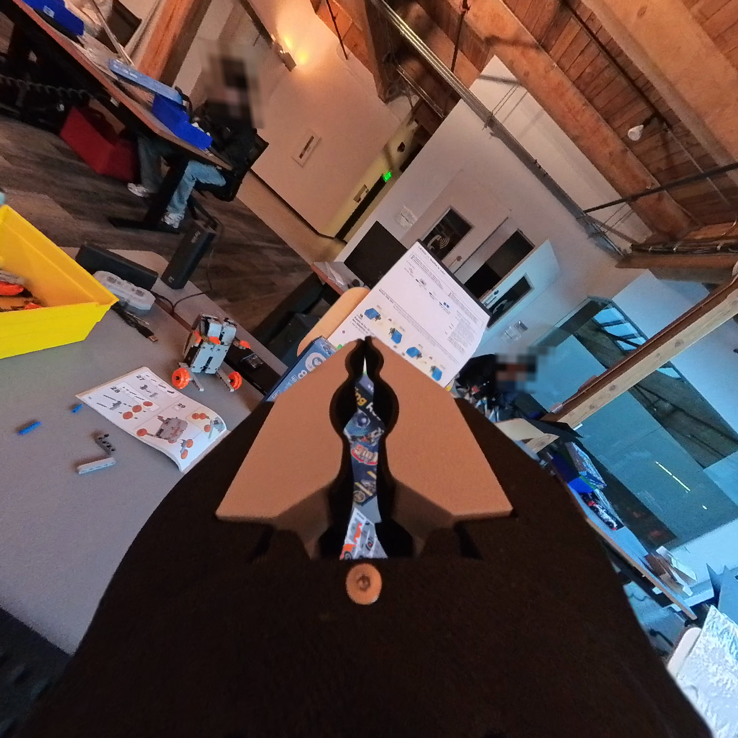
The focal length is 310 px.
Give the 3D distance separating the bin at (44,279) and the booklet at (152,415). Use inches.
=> 10.9 inches
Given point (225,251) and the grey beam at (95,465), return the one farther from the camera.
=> point (225,251)
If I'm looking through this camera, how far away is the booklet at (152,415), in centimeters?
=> 50.3 centimeters
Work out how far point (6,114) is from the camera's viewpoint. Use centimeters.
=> 207.5 centimeters
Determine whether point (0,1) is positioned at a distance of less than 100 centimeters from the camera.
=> no
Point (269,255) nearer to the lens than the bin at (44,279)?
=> no
